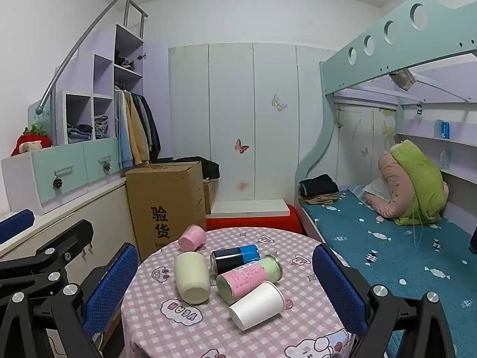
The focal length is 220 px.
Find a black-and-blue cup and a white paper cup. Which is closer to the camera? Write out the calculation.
Black-and-blue cup: pixel (234, 257), depth ≈ 47.5 cm
White paper cup: pixel (257, 305), depth ≈ 32.9 cm
Depths: 32.9 < 47.5
Closer: white paper cup
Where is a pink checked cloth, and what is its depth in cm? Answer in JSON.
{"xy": [188, 342], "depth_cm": 30.0}
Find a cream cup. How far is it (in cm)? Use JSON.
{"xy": [191, 282], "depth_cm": 38.4}
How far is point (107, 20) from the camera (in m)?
1.464
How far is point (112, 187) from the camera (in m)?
1.168
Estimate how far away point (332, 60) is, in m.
1.325
